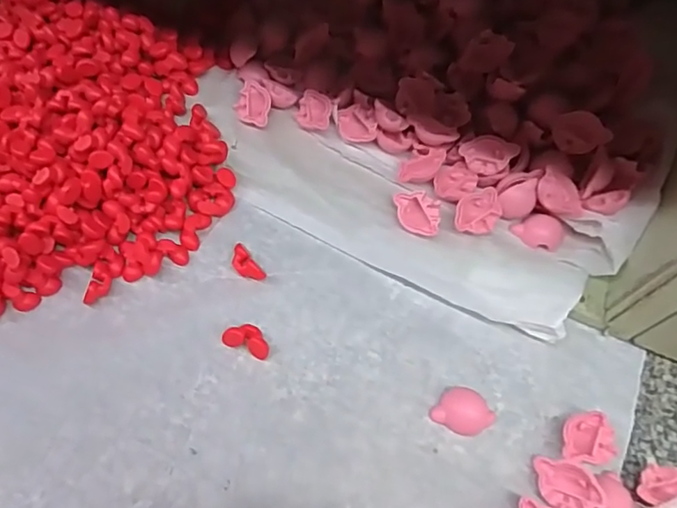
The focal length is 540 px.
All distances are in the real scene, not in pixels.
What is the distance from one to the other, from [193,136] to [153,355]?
6.48 inches

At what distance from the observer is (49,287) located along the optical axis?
34.7 cm

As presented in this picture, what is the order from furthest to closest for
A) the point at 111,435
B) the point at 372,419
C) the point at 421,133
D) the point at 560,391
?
the point at 421,133
the point at 560,391
the point at 372,419
the point at 111,435

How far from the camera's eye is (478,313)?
0.381 metres

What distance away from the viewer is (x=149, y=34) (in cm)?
41.9

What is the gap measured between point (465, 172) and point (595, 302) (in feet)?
0.407

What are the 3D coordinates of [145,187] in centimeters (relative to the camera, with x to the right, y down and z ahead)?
(-14.3, -4.9, 38.3)

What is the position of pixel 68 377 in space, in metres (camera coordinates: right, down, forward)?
(-0.174, 0.080, 0.323)

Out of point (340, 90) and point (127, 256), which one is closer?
point (127, 256)

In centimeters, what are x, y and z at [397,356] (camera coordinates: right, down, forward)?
(3.6, 6.8, 36.9)

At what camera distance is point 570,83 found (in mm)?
438

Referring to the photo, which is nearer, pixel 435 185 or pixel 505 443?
pixel 505 443

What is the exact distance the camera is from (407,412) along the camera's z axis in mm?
353

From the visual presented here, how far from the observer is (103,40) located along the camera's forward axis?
1.341ft

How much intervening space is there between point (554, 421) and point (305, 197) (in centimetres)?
22.2

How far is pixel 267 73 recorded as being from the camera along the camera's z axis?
17.23 inches

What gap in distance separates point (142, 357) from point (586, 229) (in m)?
0.311

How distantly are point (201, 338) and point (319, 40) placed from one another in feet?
0.845

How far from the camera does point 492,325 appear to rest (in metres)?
0.394

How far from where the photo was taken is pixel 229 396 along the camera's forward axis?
1.104 ft

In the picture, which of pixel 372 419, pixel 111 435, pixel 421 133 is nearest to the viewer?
pixel 111 435

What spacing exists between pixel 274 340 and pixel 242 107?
0.188 m

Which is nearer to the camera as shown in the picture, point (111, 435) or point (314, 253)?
point (111, 435)
